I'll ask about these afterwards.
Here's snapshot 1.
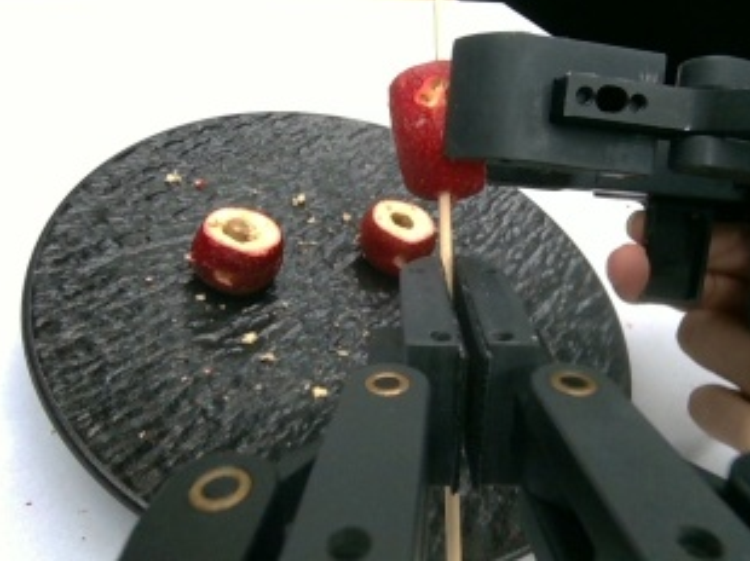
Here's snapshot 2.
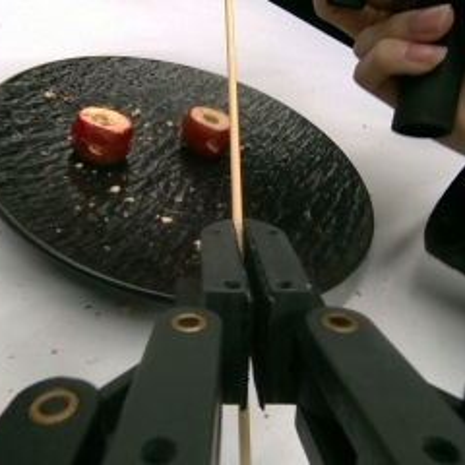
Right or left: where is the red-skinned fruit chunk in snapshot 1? left
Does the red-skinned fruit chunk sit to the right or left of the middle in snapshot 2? left
